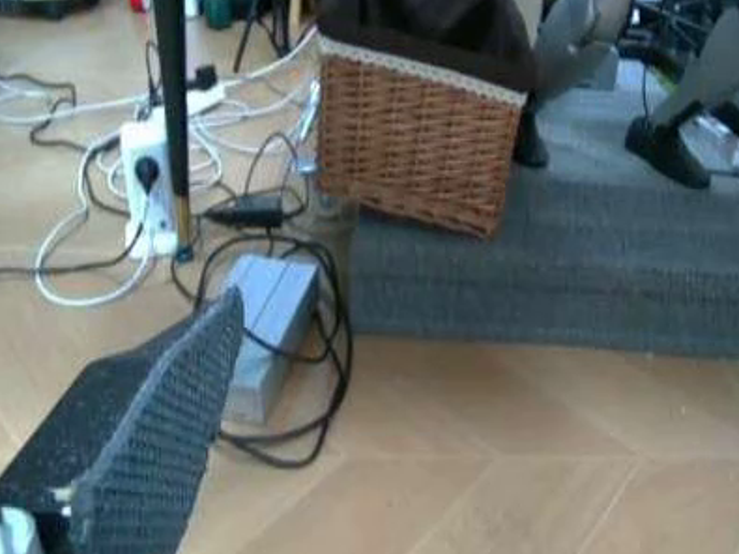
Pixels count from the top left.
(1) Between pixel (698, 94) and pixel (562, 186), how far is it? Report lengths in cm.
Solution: 28.8 cm
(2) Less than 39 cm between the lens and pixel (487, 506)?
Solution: no
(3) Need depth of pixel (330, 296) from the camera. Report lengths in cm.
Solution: 104.2 cm
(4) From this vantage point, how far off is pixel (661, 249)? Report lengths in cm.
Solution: 95.3 cm
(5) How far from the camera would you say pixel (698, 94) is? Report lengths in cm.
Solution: 107.8 cm
